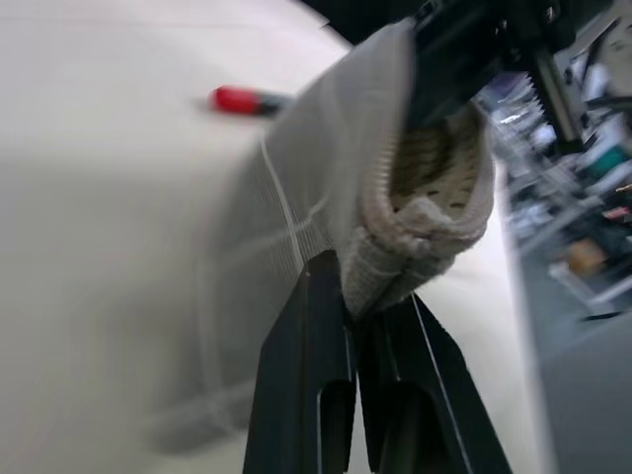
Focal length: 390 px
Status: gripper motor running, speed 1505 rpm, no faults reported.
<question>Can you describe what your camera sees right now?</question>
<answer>My dark gripper fingers are holding a piece of grey cloth with pale lines above a white surface, with a red and black marker-like object lying nearby and a blurry, cluttered area off to the right.</answer>
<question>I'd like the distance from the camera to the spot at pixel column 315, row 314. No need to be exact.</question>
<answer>The depth is 7 centimetres.</answer>
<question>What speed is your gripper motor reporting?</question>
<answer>1505 rpm</answer>
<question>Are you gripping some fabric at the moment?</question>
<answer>Yes, a grey cloth.</answer>
